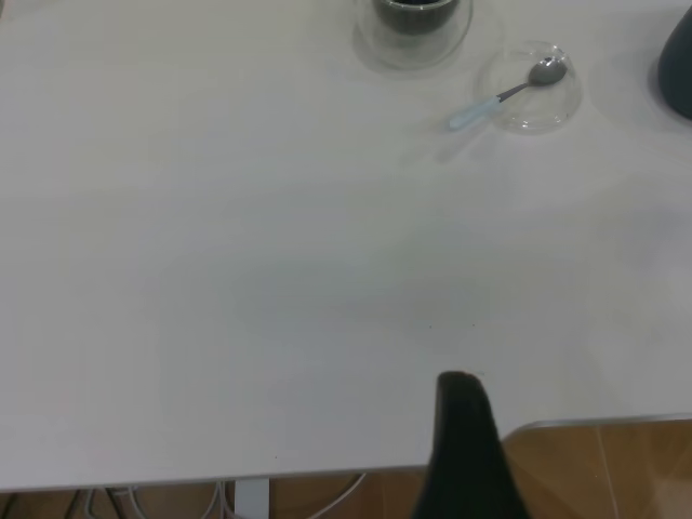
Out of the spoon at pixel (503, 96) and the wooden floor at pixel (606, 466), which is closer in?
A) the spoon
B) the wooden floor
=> A
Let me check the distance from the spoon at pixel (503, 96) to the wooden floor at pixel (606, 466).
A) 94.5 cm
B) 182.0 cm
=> A
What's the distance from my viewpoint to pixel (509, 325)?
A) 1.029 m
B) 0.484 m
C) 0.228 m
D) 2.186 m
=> B
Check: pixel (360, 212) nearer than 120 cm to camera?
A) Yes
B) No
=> A
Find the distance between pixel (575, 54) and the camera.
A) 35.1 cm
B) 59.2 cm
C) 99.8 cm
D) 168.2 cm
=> B
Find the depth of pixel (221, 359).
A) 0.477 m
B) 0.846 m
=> A
